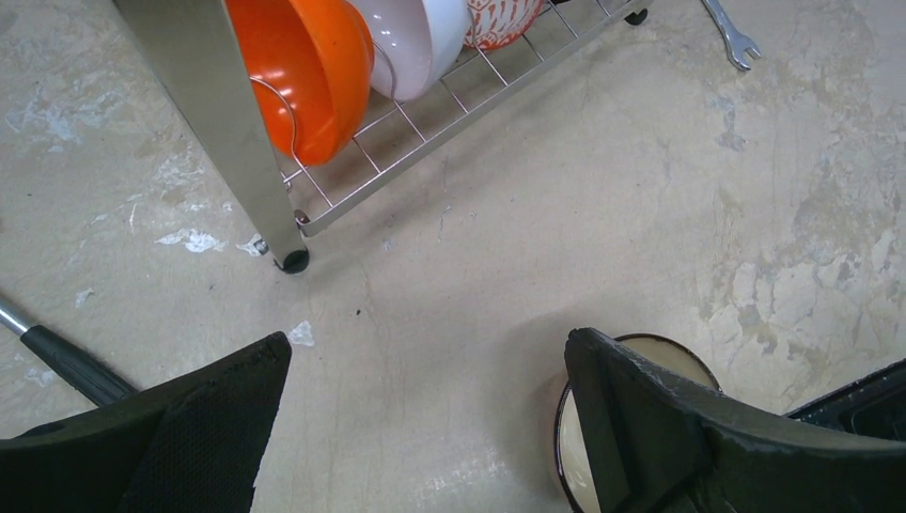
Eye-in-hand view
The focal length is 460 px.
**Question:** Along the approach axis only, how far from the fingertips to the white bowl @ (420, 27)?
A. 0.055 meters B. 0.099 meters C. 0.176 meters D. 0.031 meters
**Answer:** C

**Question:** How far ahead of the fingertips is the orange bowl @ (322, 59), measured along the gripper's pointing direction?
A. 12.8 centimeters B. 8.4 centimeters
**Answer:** A

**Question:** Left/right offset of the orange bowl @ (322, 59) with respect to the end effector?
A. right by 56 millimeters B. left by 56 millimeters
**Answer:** B

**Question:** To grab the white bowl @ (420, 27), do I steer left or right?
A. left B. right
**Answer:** A

